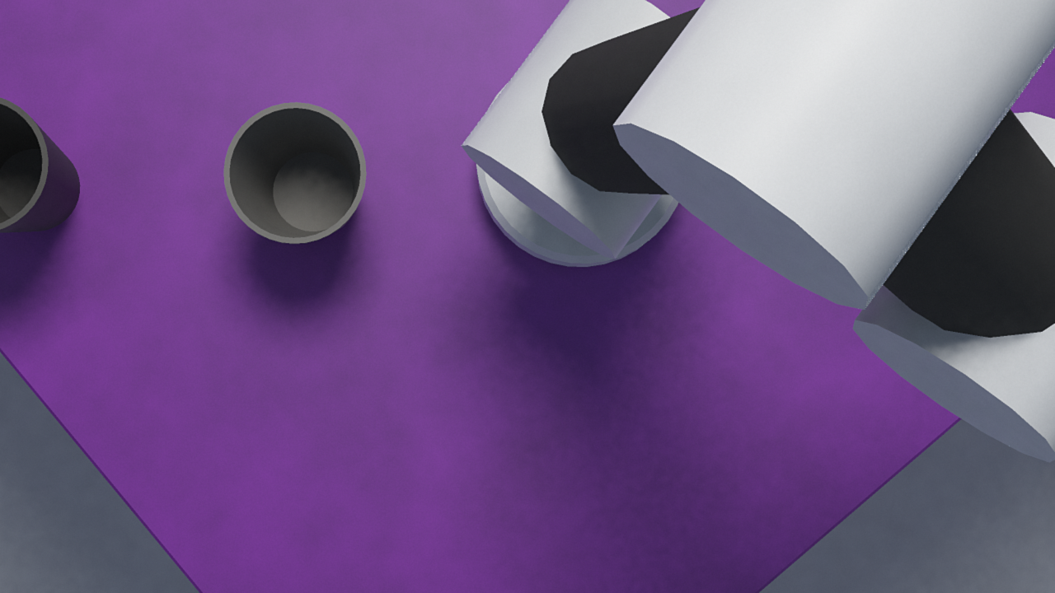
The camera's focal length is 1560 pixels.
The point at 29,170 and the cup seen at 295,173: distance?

15.4 cm

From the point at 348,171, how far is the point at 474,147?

19.5 cm

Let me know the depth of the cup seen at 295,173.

90.7 cm

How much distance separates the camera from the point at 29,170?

90.3 cm

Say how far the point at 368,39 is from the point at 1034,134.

44.9 cm

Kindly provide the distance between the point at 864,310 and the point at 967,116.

17.4 cm

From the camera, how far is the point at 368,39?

91.6 cm

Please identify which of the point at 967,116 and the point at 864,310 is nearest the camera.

the point at 967,116

